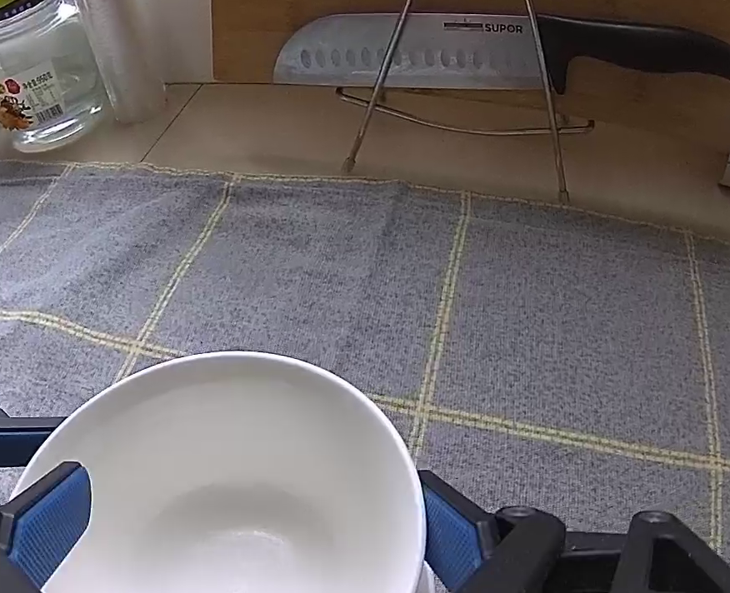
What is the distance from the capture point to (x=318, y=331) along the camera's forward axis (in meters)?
0.320

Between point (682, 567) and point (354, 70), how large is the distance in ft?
1.166

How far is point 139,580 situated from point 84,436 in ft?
0.130

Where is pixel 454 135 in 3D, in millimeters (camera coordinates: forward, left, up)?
(437, -67, 116)

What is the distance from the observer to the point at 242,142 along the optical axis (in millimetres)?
448

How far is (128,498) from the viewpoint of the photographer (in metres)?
0.142

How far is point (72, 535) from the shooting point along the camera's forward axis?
10.9cm

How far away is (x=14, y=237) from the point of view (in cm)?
39.1

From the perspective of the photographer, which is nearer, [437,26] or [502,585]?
[502,585]

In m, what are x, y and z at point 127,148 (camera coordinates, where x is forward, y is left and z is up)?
(0.459, 0.186, 0.121)

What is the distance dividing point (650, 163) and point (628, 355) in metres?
0.181

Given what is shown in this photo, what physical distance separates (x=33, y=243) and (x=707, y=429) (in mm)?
428

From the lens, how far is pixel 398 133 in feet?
1.447

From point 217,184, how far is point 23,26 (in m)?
0.217

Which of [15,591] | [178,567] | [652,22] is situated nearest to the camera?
[15,591]

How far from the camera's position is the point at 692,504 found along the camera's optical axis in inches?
9.69

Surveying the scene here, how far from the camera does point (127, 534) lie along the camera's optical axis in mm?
139

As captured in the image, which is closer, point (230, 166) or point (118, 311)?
point (118, 311)

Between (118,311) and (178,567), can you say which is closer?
(178,567)

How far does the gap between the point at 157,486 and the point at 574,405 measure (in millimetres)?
208

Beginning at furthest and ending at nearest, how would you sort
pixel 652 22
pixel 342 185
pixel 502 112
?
pixel 502 112 → pixel 342 185 → pixel 652 22

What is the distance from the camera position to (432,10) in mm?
347

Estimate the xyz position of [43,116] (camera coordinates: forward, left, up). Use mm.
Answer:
(450, 260, 155)
